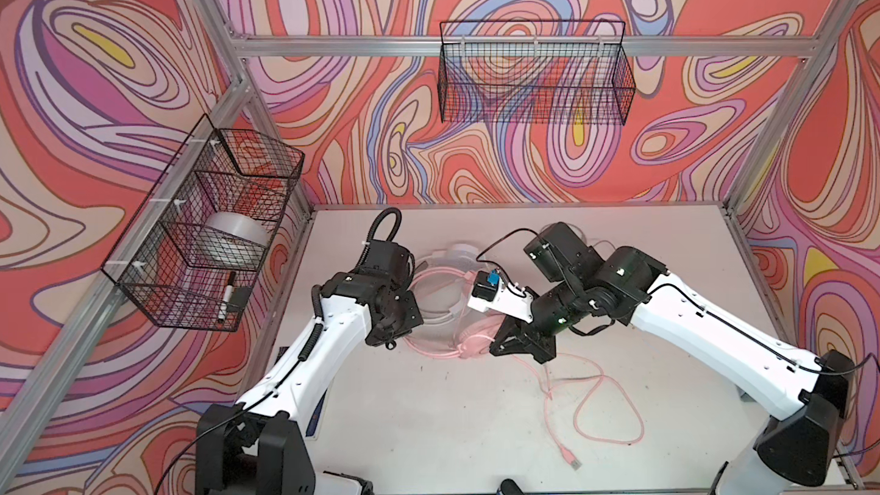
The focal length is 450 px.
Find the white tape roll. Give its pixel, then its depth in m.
(224, 238), 0.709 m
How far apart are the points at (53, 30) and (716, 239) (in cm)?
132.3
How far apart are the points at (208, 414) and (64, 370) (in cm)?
28.9
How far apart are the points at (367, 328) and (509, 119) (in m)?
0.69
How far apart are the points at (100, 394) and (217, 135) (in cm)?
47.1
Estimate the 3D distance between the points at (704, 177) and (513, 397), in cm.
80.9
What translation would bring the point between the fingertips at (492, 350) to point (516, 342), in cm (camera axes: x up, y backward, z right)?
1.4, 1.1, 3.6
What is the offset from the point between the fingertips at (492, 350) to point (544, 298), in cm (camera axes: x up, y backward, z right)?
8.8, 7.5, 7.3
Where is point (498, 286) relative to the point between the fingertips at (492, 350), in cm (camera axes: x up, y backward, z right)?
10.6, 8.8, 0.9
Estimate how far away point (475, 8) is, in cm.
90.2
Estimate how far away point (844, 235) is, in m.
0.87
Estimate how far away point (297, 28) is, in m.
0.92
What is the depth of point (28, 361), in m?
0.53
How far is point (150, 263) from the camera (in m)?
0.67
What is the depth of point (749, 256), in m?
1.20
